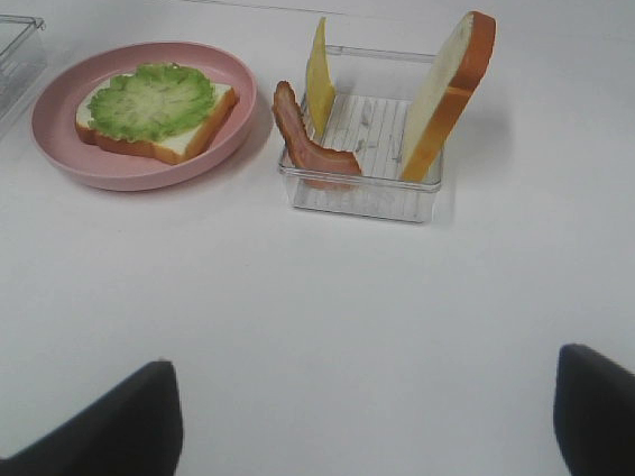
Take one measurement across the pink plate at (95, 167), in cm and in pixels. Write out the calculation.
Physical size ≈ 19.7 cm
Opposite edges: (34, 134), (256, 97)
Size in pixels = sqrt((256 - 34)^2 + (134 - 97)^2) = 225 px
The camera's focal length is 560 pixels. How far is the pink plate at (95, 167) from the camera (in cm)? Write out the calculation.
Depth = focal length * physical size / size in pixels = 560 * 19.7 / 225 = 49.0 cm
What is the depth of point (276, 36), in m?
0.66
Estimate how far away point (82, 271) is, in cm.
43.8
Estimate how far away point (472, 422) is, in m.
0.36
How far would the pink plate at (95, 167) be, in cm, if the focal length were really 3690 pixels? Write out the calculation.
Depth = focal length * physical size / size in pixels = 3690 * 19.7 / 225 = 323.1 cm
